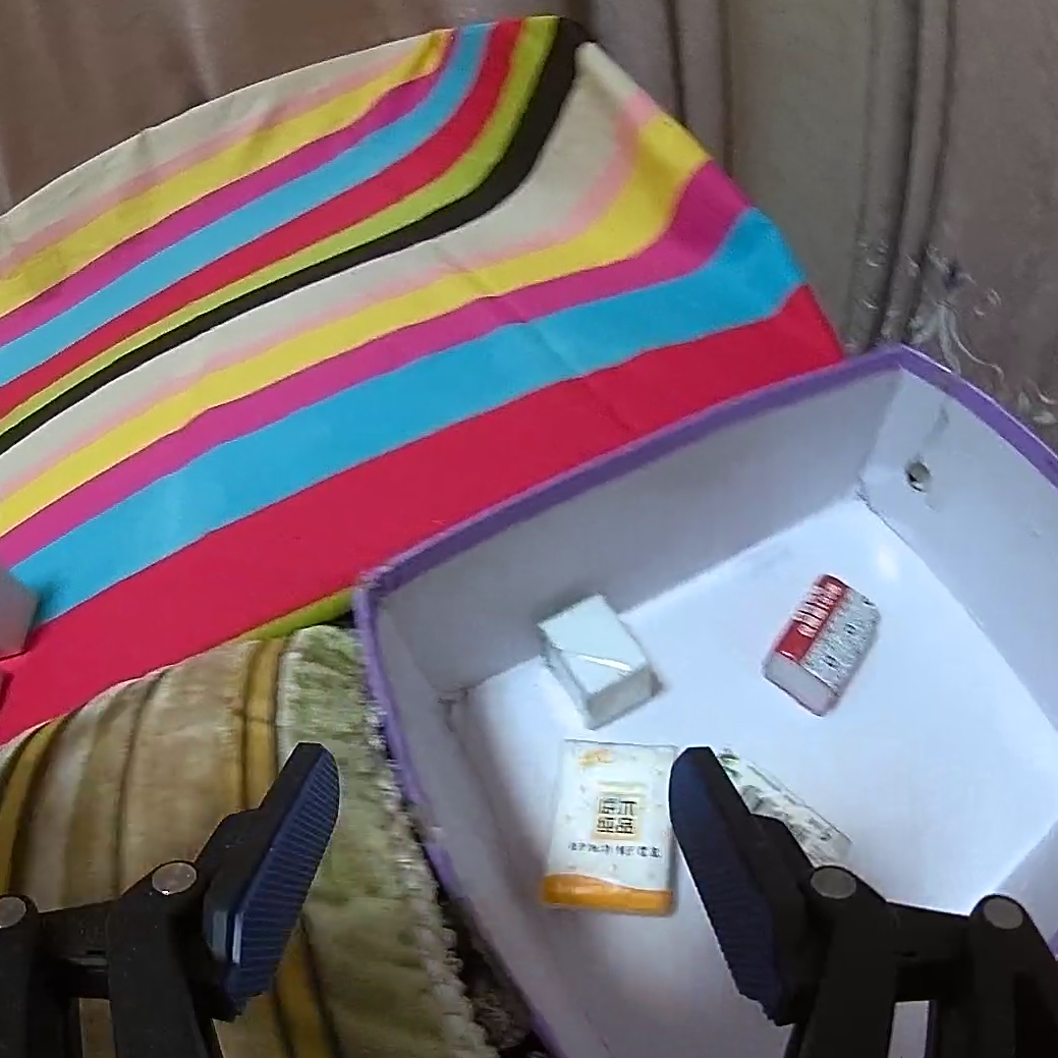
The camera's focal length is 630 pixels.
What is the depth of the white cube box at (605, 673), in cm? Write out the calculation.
Actual size ≈ 5.8 cm
Opposite edges: (565, 608), (628, 711)
Apparent size = √((628 - 565)² + (711 - 608)²) = 121 px
Depth = focal length × actual size / apparent size = 630 × 5.8 / 121 = 30.2 cm
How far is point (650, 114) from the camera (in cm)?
32.1
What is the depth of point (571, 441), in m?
0.270
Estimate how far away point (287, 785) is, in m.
0.097
